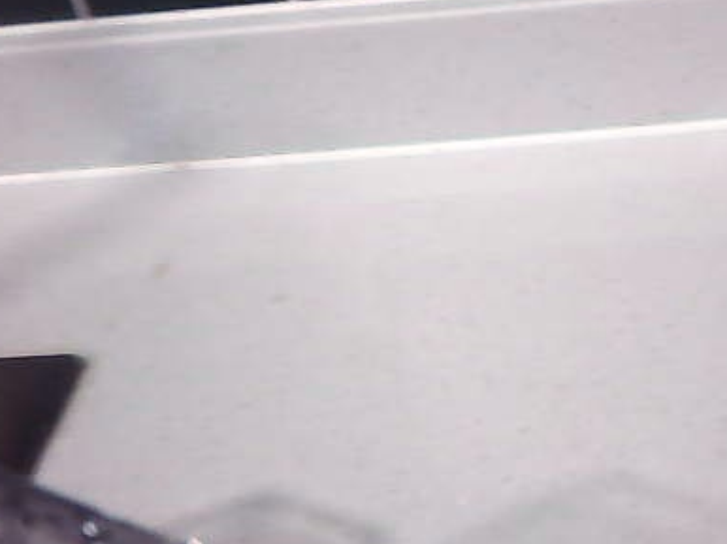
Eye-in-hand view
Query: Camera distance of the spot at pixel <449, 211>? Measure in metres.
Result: ~0.299m
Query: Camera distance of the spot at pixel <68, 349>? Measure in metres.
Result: ~0.272m
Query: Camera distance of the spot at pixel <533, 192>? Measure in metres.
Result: ~0.300m
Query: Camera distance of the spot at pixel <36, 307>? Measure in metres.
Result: ~0.292m
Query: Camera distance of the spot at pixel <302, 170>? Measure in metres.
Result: ~0.335m
